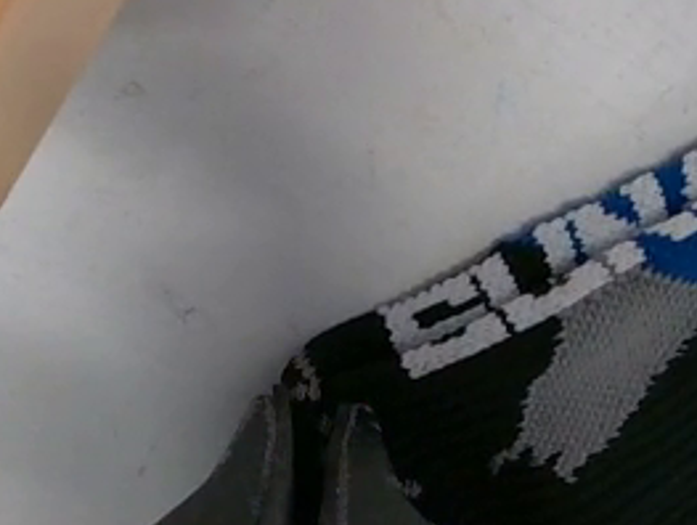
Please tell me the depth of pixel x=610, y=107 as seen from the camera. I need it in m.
0.153 metres
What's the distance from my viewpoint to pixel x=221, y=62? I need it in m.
0.132 metres
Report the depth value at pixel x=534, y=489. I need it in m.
0.169 metres
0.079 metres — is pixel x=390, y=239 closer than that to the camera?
no
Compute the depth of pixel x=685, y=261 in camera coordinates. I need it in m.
0.160 metres
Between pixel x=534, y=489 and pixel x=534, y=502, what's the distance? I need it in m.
0.003 metres
